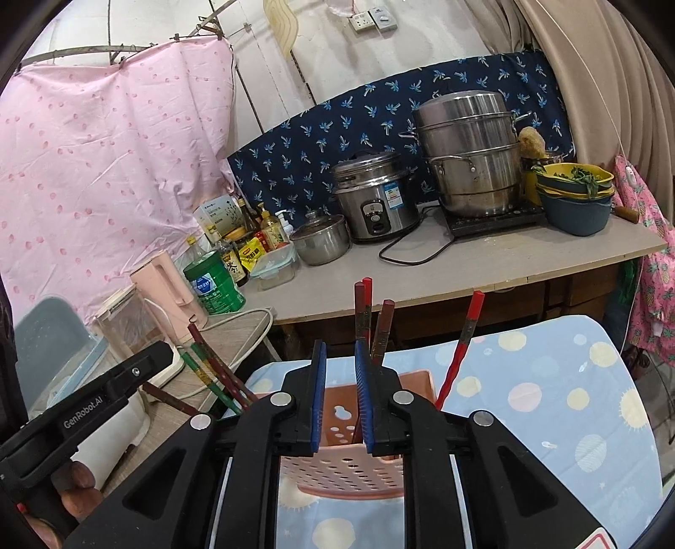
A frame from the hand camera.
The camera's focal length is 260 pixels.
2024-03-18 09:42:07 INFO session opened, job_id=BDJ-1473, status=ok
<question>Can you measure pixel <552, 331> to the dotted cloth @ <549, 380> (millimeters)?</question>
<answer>Approximately 100 millimetres.</answer>
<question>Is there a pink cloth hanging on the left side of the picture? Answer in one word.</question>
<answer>Yes</answer>
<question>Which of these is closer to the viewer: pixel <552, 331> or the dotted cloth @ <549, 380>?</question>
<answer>The dotted cloth @ <549, 380>.</answer>
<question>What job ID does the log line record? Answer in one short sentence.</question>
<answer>The job ID is BDJ-1473.</answer>
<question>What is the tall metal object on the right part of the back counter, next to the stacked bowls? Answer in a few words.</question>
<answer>A stacked steamer pot</answer>
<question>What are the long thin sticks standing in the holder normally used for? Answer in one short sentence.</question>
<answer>They are chopsticks, normally used for picking up food.</answer>
